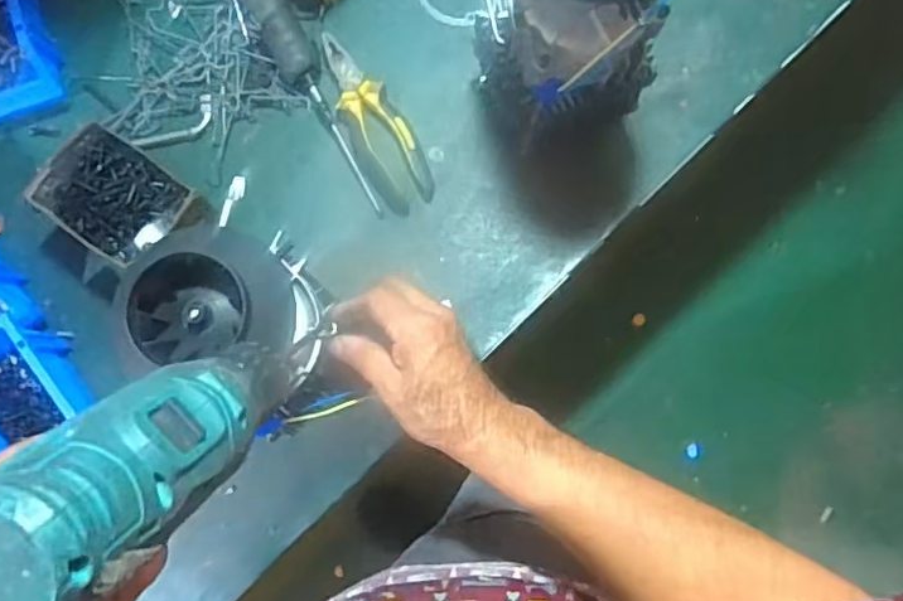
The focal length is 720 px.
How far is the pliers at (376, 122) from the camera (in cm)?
74.8
